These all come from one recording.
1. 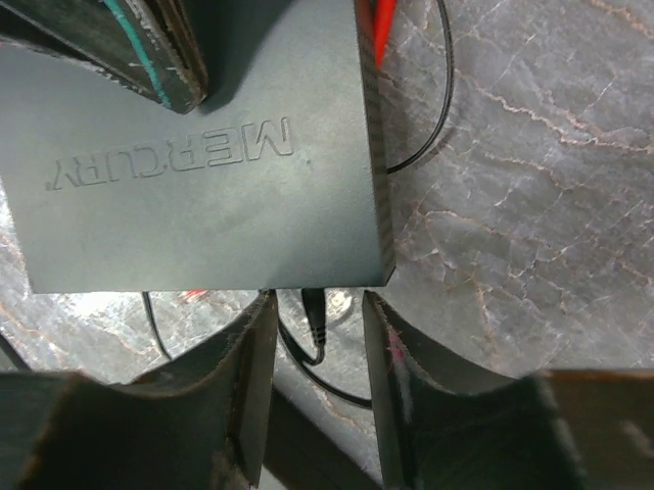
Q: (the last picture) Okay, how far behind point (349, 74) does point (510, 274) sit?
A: approximately 38 millimeters
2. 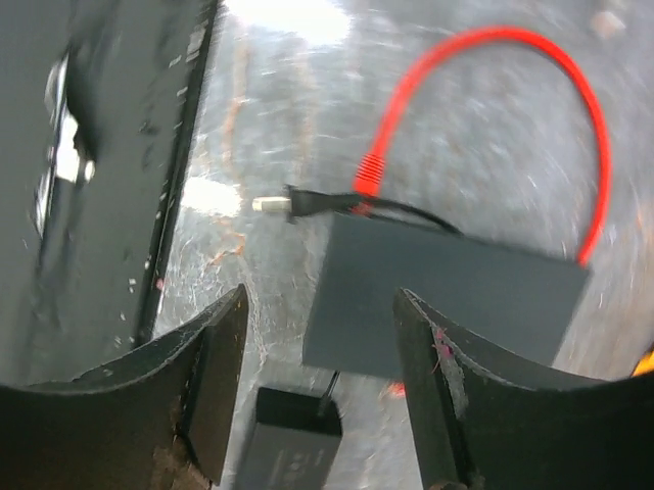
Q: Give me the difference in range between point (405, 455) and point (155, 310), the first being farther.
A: approximately 56 millimeters
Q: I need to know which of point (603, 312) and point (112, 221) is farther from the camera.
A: point (603, 312)
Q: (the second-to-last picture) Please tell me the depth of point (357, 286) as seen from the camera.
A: approximately 123 millimeters
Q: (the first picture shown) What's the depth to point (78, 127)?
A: approximately 146 millimeters
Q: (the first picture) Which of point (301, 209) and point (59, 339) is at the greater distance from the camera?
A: point (59, 339)
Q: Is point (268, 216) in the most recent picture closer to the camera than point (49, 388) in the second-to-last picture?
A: no
